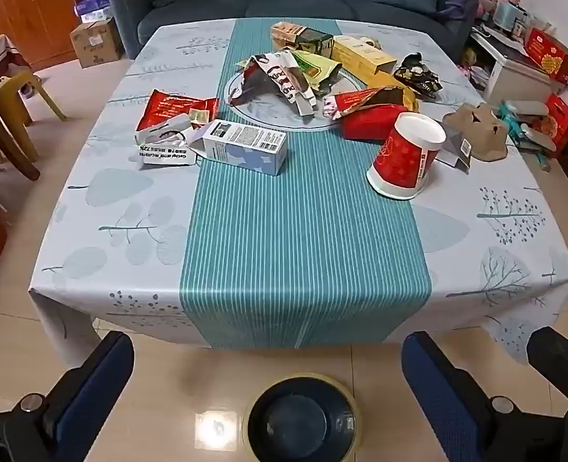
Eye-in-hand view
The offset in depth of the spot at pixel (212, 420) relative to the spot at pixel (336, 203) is 42 cm.
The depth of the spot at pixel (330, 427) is 72 cm.
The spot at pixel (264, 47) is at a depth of 52 cm.
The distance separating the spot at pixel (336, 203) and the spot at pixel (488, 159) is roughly 25 cm.
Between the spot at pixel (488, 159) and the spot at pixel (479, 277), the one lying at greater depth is the spot at pixel (488, 159).
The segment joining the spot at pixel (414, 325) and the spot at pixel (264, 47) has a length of 51 cm.
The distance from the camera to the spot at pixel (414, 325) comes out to 34 cm.
